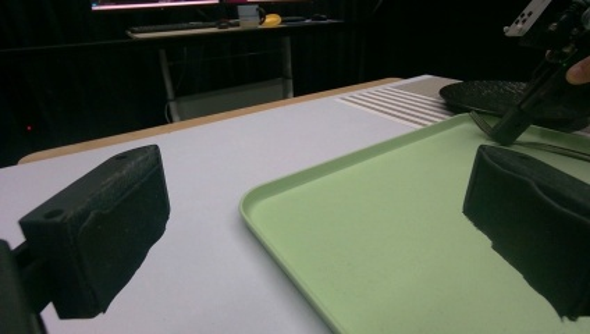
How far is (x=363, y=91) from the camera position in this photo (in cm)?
61.7

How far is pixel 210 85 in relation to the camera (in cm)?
193.6

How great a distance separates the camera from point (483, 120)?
0.407 m

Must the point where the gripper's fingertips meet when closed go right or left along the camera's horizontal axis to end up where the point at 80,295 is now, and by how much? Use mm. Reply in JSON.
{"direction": "left", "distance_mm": 52}

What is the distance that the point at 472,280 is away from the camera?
194 mm

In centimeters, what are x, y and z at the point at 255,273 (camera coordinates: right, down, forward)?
(-2.8, 7.4, 21.0)

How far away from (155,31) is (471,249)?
1.451 metres

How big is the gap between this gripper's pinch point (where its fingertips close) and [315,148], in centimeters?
27.7

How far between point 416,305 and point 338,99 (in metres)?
0.445

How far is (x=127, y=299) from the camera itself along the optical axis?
7.63 inches

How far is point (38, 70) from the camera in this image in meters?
1.435

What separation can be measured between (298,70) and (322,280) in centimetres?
200.2

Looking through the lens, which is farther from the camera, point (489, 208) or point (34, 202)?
point (34, 202)

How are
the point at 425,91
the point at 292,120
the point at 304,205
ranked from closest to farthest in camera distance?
the point at 304,205 < the point at 292,120 < the point at 425,91

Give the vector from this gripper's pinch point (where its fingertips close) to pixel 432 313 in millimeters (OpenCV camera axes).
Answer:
(70, 84, 63)

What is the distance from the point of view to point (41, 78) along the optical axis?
1.451m

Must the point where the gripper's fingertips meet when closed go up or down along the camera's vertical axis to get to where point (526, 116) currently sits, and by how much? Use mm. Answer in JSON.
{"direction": "up", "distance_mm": 60}

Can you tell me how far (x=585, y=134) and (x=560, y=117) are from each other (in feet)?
0.211

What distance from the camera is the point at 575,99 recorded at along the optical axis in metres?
0.313

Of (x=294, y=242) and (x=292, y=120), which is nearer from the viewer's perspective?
(x=294, y=242)

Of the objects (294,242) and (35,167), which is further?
(35,167)

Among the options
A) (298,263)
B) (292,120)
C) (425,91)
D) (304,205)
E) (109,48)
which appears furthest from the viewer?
(109,48)

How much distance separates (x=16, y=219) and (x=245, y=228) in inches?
8.48

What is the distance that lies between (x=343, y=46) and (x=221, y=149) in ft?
6.421

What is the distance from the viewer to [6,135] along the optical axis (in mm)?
1355

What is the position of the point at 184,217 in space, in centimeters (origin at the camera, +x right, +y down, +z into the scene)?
(-9.9, 4.5, 26.9)

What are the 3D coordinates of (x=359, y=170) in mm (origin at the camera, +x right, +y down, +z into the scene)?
(69, 3, 324)
